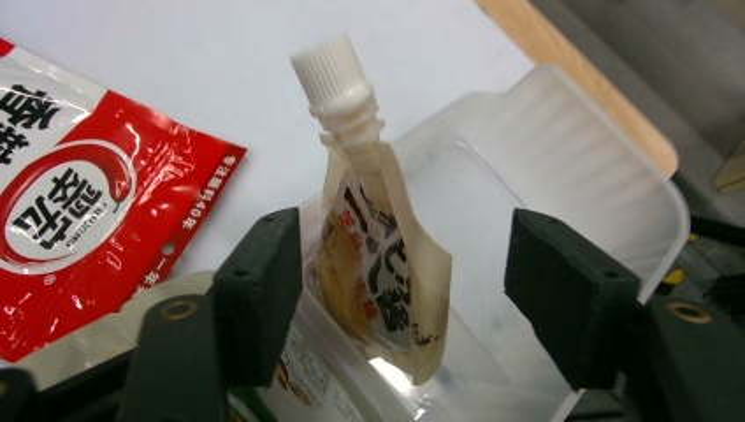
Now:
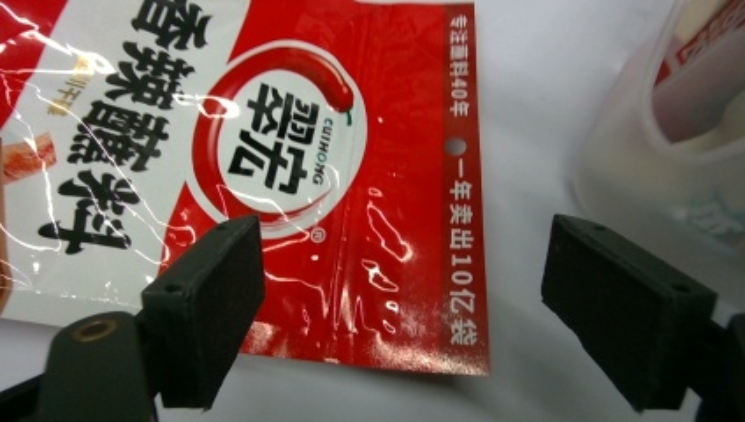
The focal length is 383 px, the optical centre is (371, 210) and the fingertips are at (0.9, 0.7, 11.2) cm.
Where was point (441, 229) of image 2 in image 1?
[122, 299]
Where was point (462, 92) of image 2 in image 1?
[198, 212]
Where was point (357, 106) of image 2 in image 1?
[127, 200]
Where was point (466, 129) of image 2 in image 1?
[182, 238]
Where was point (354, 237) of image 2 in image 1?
[69, 291]
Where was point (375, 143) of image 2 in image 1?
[122, 230]
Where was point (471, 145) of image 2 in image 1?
[177, 250]
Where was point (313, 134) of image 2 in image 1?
[87, 212]
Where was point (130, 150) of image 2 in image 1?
out of view
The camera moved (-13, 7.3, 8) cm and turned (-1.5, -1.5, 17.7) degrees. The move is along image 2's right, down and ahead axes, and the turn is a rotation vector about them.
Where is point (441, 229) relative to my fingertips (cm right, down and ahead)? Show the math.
In image 1: (122, 299)
Lens distortion: small
Without the rotation = (122, 299) rotated by (1.5, 1.5, -17.7) degrees = (174, 356)
Disparity in x = 174 - 441 = -267 px
Pixels from centre = 174 - 371 = -197 px
Depth = (focal length * move right - pixels from centre * move ahead) / disparity = (383 * (-13) - (-197) * 8) / (-267) = (-4979 - (-1576)) / (-267) = -3403 / (-267) = 12.7 cm
Right of the camera = (x - centre x) * depth / focal length = (441 - 371) * 12.7 / 383 = 2.3 cm
Down from the camera = (y - centre y) * depth / focal length = (229 - 210) * 12.7 / 383 = 0.6 cm
Offset = (right, down, depth) - fingertips = (2.3, 0.6, 12.7) - (0.9, 0.7, 11.2) = (1.4, -0.1, 1.5) cm
Would closing now pinch that exact spot? maybe
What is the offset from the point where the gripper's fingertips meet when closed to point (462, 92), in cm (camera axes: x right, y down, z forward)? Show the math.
In image 1: (198, 212)
Lens distortion: small
Without the rotation = (198, 212) rotated by (1.5, 1.5, -17.7) degrees = (217, 252)
Disparity in x = 217 - 462 = -245 px
Pixels from centre = 217 - 371 = -154 px
Depth = (focal length * move right - pixels from centre * move ahead) / disparity = (383 * (-13) - (-154) * 8) / (-245) = (-4979 - (-1232)) / (-245) = -3747 / (-245) = 15.3 cm
Right of the camera = (x - centre x) * depth / focal length = (462 - 371) * 15.3 / 383 = 3.6 cm
Down from the camera = (y - centre y) * depth / focal length = (92 - 210) * 15.3 / 383 = -4.7 cm
Offset = (right, down, depth) - fingertips = (3.6, -4.7, 15.3) - (0.9, 0.7, 11.2) = (2.7, -5.4, 4.1) cm
Would closing now pinch that exact spot? no
